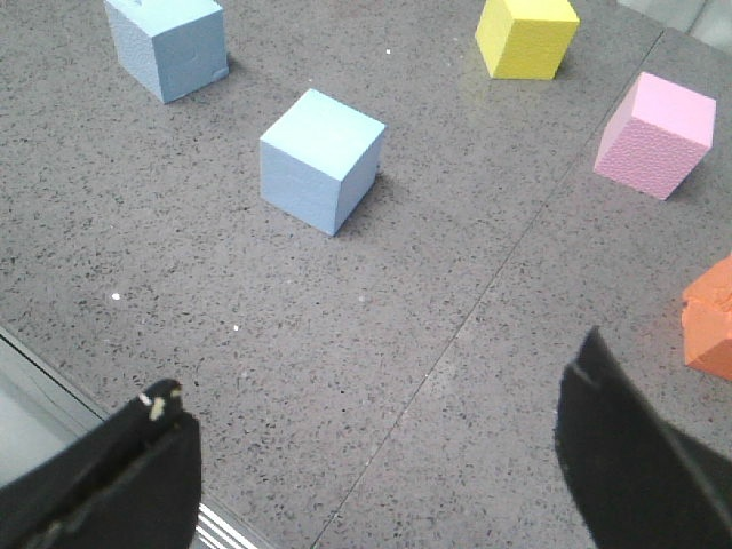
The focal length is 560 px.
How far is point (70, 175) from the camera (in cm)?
38.5
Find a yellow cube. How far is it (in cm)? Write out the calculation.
Pixel: (522, 34)
Edges: (477, 40), (571, 40)
Apparent size = 571 - 477 = 94 px
Physical size ≈ 8.5 cm
Distance = focal length · physical size / apparent size = 560 · 8.5 / 94 = 50.6 cm
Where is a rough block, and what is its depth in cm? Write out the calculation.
Pixel: (707, 297)
Edges: (706, 272), (706, 371)
Apparent size = 371 - 272 = 99 px
Physical size ≈ 6.5 cm
Distance = focal length · physical size / apparent size = 560 · 6.5 / 99 = 36.8 cm
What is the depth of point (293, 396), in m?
0.319
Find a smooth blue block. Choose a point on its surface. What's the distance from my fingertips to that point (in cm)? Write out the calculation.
Where the fingertips would meet: pixel (376, 415), depth ≈ 11.7 cm
Smooth blue block: pixel (168, 40), depth ≈ 39.9 cm
Forward = object depth - fingertip depth = 39.9 - 11.7 = 28.2 cm
Right of the fingertips ≈ -13.9 cm
Down from the fingertips ≈ -18.7 cm
Total distance = √(forward² + right² + down²) = √(28.2² + (-13.9)² + (-18.7)²) = 36.6 cm
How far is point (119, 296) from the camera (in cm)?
33.9
